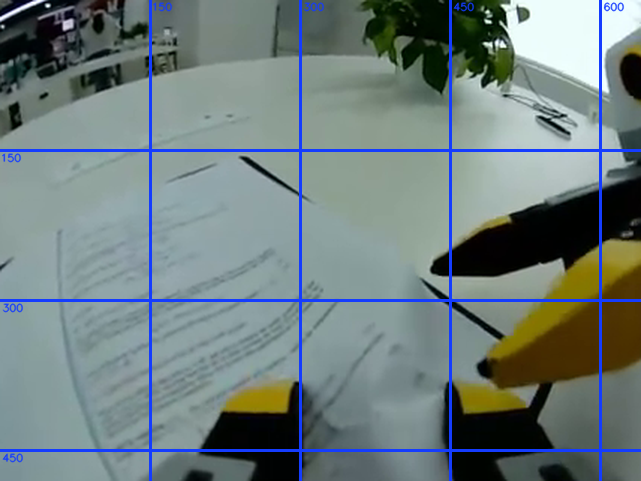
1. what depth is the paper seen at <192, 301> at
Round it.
16 cm
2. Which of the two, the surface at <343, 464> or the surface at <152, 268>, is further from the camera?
the surface at <152, 268>
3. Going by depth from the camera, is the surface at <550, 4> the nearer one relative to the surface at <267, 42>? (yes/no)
yes
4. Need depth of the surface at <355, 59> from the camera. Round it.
106 cm
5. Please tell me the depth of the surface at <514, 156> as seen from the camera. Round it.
38 cm
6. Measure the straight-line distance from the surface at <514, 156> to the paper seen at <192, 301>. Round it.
44 cm
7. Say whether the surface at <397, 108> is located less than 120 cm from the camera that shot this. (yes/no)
yes
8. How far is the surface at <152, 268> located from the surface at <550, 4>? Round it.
245 cm
